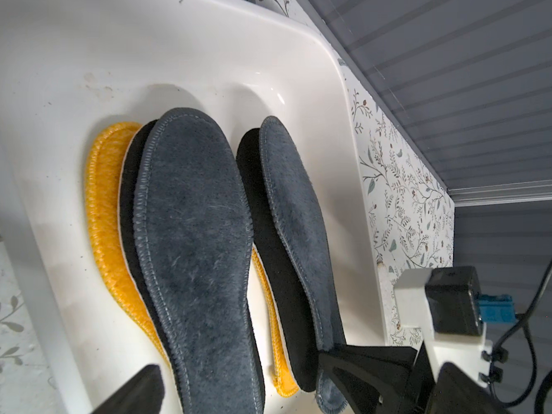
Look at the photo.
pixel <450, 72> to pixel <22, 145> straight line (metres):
0.519
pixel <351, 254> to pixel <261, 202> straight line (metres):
0.122
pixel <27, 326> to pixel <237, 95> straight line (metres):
0.209
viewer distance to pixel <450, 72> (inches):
16.9
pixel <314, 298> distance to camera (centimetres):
22.7
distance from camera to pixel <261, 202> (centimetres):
22.8
